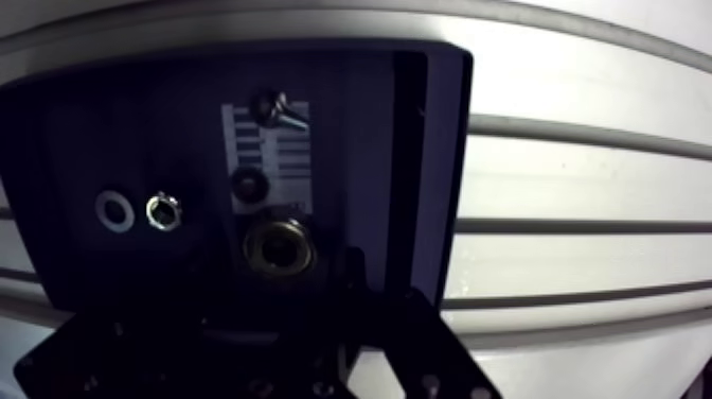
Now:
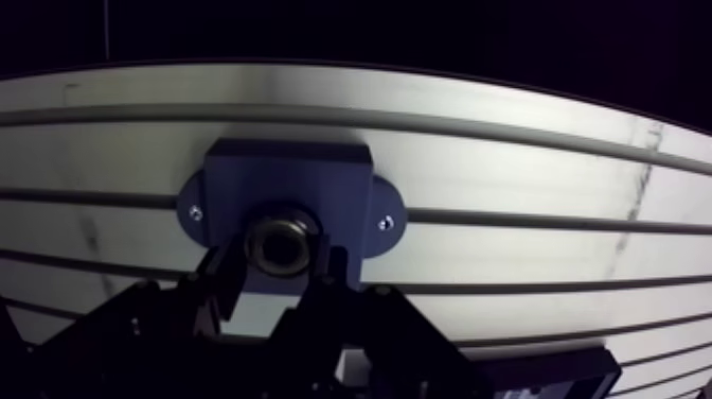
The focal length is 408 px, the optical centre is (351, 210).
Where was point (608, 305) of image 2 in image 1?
out of view
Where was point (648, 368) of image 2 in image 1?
[616, 170]
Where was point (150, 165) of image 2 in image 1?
out of view
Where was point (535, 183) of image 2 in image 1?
out of view
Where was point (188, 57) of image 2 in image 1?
out of view
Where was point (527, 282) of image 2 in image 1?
out of view
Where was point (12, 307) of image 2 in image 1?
out of view
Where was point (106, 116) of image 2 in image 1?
out of view
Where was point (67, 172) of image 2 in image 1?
out of view
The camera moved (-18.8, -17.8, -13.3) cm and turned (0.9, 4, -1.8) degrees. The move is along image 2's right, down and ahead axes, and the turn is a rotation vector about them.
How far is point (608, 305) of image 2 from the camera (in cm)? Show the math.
Same point in image 1: out of view, so can't triangulate
Depth by eye ≈ 26.2 cm
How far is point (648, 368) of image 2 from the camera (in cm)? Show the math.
Same point in image 1: (616, 170)
Lens distortion: too large to triangulate
Depth by eye ≈ 31.6 cm
